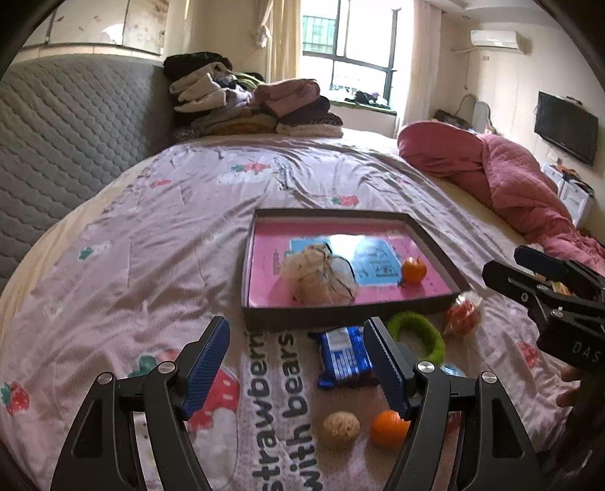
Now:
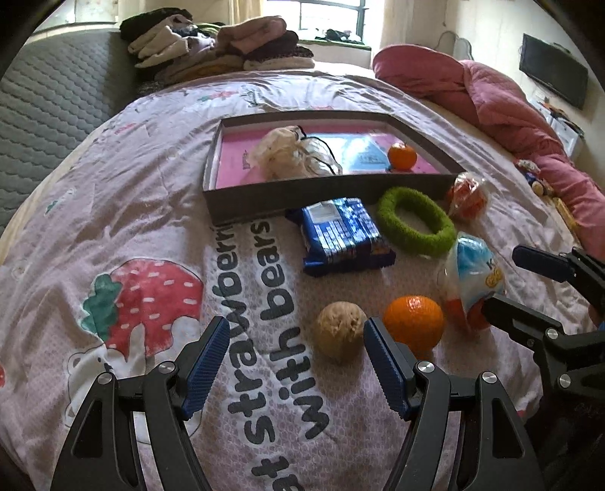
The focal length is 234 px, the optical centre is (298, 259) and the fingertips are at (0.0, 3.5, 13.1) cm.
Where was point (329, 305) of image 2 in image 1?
[333, 413]
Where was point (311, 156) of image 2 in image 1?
[334, 276]
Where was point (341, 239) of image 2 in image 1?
[349, 366]
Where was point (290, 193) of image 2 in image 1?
[313, 315]
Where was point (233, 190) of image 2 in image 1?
[266, 309]
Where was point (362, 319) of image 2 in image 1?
[356, 425]
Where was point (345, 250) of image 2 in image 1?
[350, 376]
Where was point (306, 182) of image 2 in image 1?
[327, 309]
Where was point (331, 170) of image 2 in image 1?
[349, 291]
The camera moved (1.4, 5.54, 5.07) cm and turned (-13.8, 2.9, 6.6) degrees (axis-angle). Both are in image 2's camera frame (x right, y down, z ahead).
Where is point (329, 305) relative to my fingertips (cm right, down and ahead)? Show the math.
Match in image 1: (333, 413)
Lens distortion: too large to triangulate
Depth by eye ≈ 13.9 cm
Right of the camera = (x - centre x) · depth / focal length = (329 - 298) · 13.9 / 234 = 1.8 cm
Down from the camera = (y - centre y) · depth / focal length = (305 - 259) · 13.9 / 234 = 2.7 cm
Offset = (right, down, depth) - fingertips = (1.8, 2.7, 13.9) - (0.0, 3.5, 13.1) = (1.8, -0.8, 0.8) cm
Between the fingers? maybe
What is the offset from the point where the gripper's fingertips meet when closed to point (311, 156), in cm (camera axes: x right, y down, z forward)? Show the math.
Match in image 1: (334, 276)
Lens distortion: too large to triangulate
Depth by eye ≈ 21.4 cm
Right of the camera ≈ 1.2 cm
Down from the camera ≈ -10.1 cm
Offset = (right, down, depth) - fingertips = (1.2, -10.1, 21.4) - (0.0, 3.5, 13.1) = (1.2, -13.6, 8.3) cm
Between the fingers? no
